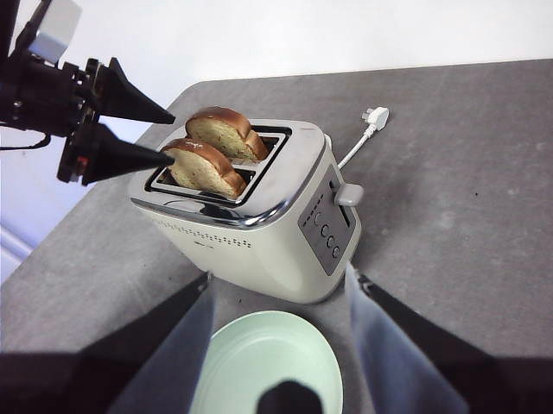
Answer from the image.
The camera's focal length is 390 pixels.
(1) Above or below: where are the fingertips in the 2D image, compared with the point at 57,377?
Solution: Above.
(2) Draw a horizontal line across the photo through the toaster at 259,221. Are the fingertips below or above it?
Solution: Below.
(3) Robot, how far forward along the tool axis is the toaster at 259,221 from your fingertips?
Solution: Approximately 23.2 centimeters.
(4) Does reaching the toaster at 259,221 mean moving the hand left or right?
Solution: Left.
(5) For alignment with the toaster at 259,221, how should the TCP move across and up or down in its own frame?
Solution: Left: 2.3 centimeters and down: 7.4 centimeters.
